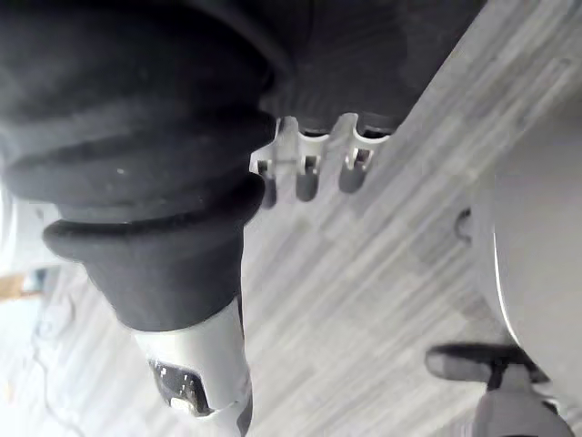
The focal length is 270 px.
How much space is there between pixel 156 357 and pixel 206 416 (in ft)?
0.066

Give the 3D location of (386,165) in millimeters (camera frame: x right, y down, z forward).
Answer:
(222, -141, 604)

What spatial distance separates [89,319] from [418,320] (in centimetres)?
134.4

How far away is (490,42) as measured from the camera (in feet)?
1.684

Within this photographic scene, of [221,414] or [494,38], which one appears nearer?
[221,414]

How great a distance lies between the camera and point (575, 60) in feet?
1.506

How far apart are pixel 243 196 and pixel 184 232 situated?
0.051 feet

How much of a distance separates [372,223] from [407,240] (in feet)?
0.269

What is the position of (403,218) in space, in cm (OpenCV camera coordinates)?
(25.5, -2.3, 59.2)

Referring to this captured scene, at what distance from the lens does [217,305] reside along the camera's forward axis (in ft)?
0.231

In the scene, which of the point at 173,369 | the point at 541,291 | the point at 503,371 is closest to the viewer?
the point at 173,369

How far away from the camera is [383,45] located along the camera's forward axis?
7.0 centimetres

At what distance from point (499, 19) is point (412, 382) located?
0.739 meters

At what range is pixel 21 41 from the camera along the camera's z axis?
35mm

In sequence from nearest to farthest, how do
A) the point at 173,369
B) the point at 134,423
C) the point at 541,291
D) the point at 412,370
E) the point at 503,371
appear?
1. the point at 173,369
2. the point at 541,291
3. the point at 503,371
4. the point at 412,370
5. the point at 134,423

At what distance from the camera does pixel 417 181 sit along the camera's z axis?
576 mm

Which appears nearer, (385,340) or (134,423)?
(385,340)

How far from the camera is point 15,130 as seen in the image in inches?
1.64

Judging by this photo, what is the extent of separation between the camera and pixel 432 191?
56.3 cm

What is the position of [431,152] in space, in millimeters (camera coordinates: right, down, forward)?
(298, -157, 561)

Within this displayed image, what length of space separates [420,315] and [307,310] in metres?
0.260

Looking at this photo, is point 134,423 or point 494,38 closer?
point 494,38

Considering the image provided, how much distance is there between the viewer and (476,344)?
53.9 cm
